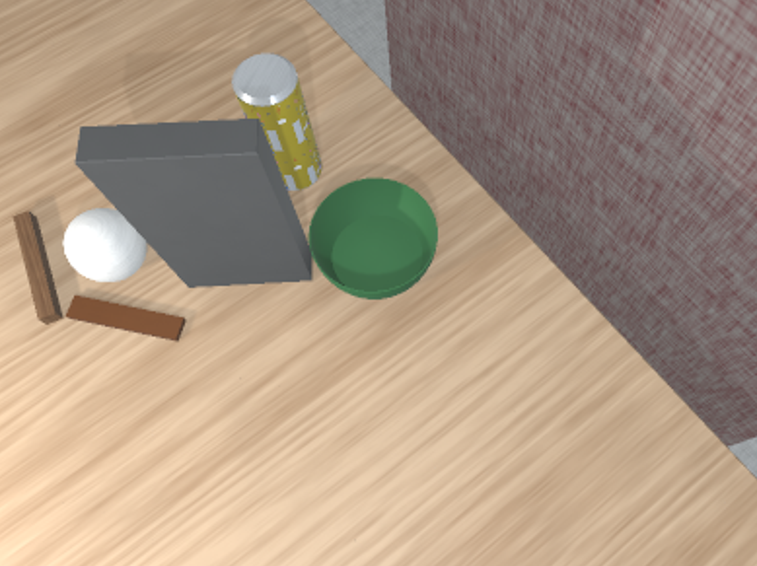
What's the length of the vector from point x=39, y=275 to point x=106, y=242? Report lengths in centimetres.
9.5

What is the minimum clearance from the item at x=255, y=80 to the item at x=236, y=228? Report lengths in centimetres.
6.9

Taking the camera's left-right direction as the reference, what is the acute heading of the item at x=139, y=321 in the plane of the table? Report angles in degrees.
14

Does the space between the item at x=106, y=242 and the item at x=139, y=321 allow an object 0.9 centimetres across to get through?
Yes

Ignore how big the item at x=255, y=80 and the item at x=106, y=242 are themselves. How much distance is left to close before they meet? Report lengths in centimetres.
12.8

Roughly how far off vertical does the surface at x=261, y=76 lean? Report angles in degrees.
90

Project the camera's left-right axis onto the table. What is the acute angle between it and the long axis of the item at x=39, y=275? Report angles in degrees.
68

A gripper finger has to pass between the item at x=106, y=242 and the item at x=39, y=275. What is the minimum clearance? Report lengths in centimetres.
3.5

